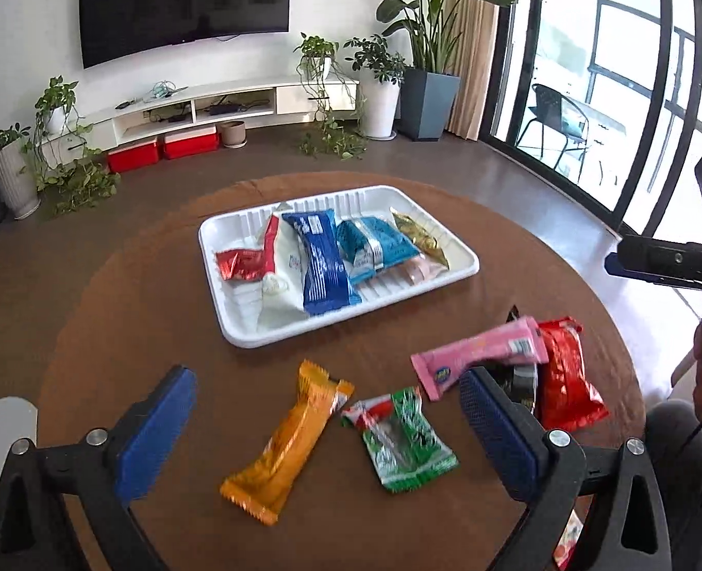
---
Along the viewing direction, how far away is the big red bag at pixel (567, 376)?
around 0.23m
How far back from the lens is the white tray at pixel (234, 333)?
around 0.25m
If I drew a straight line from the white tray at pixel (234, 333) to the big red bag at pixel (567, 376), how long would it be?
around 0.29m
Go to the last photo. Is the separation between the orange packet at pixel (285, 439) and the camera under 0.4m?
yes
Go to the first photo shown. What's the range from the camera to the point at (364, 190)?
around 0.45m
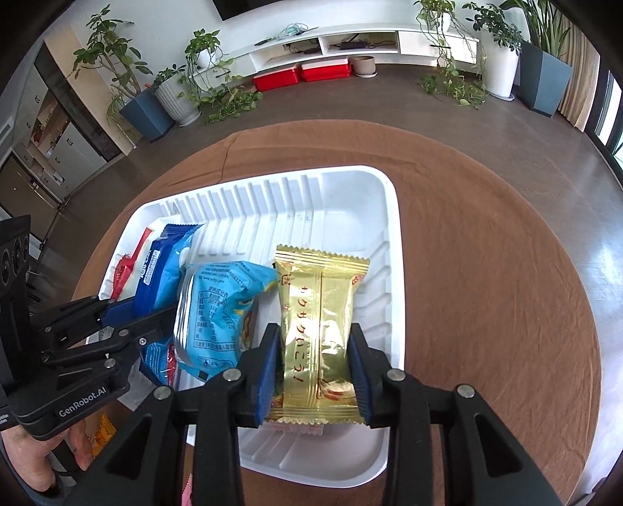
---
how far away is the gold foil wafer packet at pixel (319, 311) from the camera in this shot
around 0.10m
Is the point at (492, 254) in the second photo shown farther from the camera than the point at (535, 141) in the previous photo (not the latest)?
no
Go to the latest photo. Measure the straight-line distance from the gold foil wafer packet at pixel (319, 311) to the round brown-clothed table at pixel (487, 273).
around 0.11m
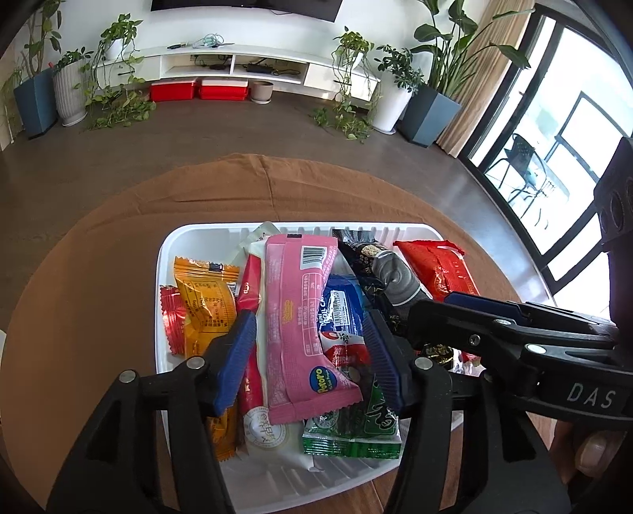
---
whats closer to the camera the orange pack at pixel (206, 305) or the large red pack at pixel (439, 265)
the orange pack
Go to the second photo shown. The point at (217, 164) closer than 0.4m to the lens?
yes
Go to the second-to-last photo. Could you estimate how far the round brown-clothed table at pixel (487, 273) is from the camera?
around 0.12m
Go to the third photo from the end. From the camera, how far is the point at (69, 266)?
around 0.96m
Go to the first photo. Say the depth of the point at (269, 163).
around 1.65m
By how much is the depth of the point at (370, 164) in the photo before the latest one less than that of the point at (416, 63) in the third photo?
1.28m
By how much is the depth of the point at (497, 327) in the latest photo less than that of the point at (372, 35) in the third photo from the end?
1.69m
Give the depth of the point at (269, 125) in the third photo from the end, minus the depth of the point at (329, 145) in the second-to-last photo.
1.78m
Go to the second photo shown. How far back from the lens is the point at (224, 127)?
around 1.31m
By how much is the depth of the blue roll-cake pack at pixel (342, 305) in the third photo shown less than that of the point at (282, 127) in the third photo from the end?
1.93m
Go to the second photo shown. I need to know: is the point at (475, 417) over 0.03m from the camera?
yes
